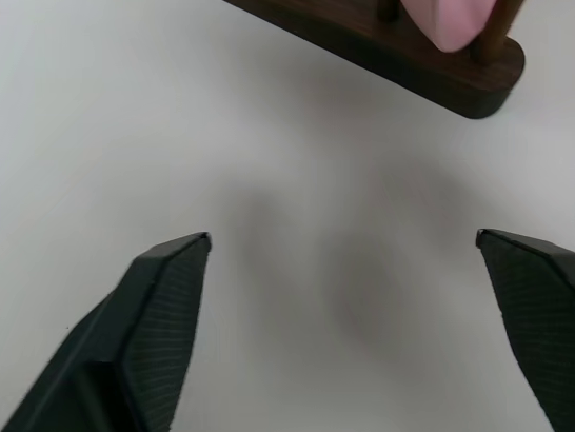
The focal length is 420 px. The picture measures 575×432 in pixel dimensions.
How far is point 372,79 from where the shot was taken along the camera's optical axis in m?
0.164

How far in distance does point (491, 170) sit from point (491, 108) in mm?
23

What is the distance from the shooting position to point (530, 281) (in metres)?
0.080

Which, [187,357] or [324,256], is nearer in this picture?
[187,357]

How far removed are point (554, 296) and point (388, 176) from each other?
0.083 meters

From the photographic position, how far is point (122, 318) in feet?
0.213

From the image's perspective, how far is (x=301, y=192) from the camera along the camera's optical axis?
151 mm

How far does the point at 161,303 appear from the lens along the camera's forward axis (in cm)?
7.3

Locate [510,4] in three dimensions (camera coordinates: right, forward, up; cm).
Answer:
(6.5, 11.8, 6.2)

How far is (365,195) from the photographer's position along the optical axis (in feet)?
0.483

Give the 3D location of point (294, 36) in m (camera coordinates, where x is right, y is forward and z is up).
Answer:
(0.003, 0.175, 0.076)

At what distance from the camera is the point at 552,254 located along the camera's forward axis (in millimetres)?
76

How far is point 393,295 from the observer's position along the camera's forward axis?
0.132 metres

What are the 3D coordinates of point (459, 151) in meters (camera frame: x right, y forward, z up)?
(0.062, 0.148, 0.023)

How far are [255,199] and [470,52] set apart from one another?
0.302 feet

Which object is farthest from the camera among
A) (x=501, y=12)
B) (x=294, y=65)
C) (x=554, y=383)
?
(x=294, y=65)

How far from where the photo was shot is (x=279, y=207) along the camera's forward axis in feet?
0.491

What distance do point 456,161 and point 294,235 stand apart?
0.064m

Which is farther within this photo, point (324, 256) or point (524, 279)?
point (324, 256)

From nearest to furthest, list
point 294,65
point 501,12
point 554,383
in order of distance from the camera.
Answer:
point 554,383
point 501,12
point 294,65

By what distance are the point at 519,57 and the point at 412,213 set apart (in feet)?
0.219

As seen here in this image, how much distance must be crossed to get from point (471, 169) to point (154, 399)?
0.410 ft
